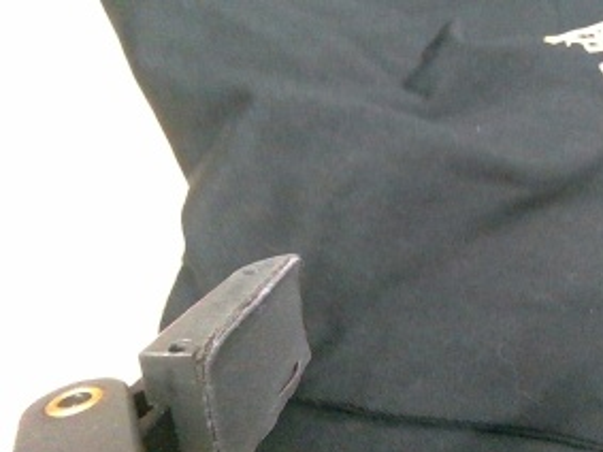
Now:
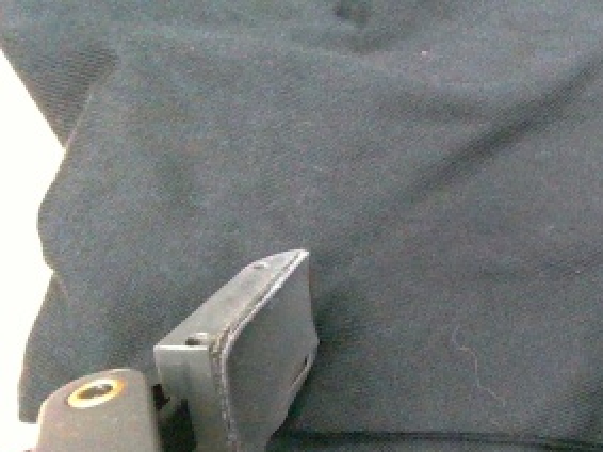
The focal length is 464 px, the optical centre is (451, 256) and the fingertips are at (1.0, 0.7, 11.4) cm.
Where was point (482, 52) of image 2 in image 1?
[523, 134]
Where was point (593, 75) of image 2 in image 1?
out of view
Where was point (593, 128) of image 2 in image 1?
out of view
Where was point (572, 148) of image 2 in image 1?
[589, 216]
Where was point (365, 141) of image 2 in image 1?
[435, 190]
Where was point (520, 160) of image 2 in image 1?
[550, 221]
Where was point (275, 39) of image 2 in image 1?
[356, 100]
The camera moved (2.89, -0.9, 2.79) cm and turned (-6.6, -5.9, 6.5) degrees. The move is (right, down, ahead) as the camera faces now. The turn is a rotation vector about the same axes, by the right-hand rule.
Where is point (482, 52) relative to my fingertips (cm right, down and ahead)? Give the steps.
In image 1: (523, 134)
Lens distortion: small
Without the rotation = (523, 134) rotated by (6.6, 5.9, -6.5) degrees = (558, 61)
Disparity in x = 558 − 482 = 76 px
Pixels from centre = 558 − 451 = 107 px
Depth = (focal length × move right − pixels from centre × move ahead) ÷ disparity = (464 × 2.89 − 107 × 2.79) ÷ 76 = (1340.96 − 298.53) ÷ 76 = 1042.43 ÷ 76 = 13.7 cm
Right of the camera = (x − centre x) × depth ÷ focal length = (482 − 451) × 13.7 ÷ 464 = 0.9 cm
Down from the camera = (y − centre y) × depth ÷ focal length = (52 − 256) × 13.7 ÷ 464 = -6.0 cm
From the fingertips = (right, down, depth) − fingertips = (0.9, -6.0, 13.7) − (1.0, 0.7, 11.4) = (-0.1, -6.7, 2.3) cm
Between the fingers? no
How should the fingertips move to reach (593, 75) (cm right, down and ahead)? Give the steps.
In image 1: out of view, so can't triangulate
Depth by eye ≈ 13.1 cm
Right of the camera = (x − centre x) × depth ÷ focal length = (593 − 451) × 13.1 ÷ 464 = 4.0 cm
Down from the camera = (y − centre y) × depth ÷ focal length = (75 − 256) × 13.1 ÷ 464 = -5.1 cm
From the fingertips = (right, down, depth) − fingertips = (4.0, -5.1, 13.1) − (1.0, 0.7, 11.4) = (3.0, -5.8, 1.7) cm
Between the fingers? no
